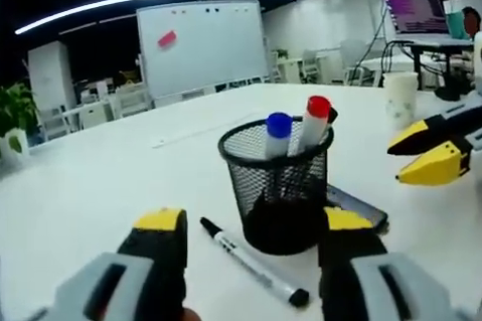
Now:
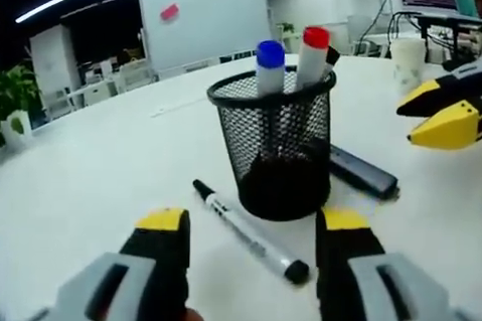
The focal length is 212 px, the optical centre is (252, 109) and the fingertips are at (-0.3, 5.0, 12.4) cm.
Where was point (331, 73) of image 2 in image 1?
[329, 130]
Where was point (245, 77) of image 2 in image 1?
[250, 127]
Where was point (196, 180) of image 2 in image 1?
[203, 218]
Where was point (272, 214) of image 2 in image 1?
[276, 249]
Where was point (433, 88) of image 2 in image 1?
[421, 129]
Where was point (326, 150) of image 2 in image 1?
[323, 189]
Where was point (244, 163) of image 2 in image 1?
[251, 207]
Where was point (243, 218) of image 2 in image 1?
[250, 254]
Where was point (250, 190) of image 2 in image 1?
[254, 227]
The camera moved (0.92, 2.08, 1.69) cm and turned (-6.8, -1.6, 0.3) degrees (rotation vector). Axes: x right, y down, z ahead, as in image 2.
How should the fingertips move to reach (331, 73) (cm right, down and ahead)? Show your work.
Same point in image 1: (329, 130)
Lens distortion: too large to triangulate
Estimated depth ≈ 13.1 cm
Right of the camera ≈ 5.2 cm
Down from the camera ≈ -2.3 cm
Offset = (right, down, depth) - fingertips = (5.2, -2.3, 13.1) - (-0.3, 5.0, 12.4) = (5.5, -7.3, 0.7) cm
Between the fingers? no
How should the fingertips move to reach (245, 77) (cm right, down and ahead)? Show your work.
Same point in image 1: (250, 127)
Lens distortion: small
With the camera's turn undone = (250, 127) rotated by (6.8, 1.6, -0.3) degrees = (256, 102)
Shift in y = 102 - 77 = 25 px
Pixels from centre = 102 - 109 = -7 px
Depth = (focal length × move down - pixels from centre × move ahead) / shift = (212 × 2.08 - (-7) × 1.69) / 25 = (440.96 - (-11.83)) / 25 = 452.79 / 25 = 18.1 cm
Right of the camera = (x - centre x) × depth / focal length = (245 - 252) × 18.1 / 212 = -0.6 cm
Down from the camera = (y - centre y) × depth / focal length = (77 - 109) × 18.1 / 212 = -2.7 cm
Offset = (right, down, depth) - fingertips = (-0.6, -2.7, 18.1) - (-0.3, 5.0, 12.4) = (-0.3, -7.7, 5.7) cm
Between the fingers? no
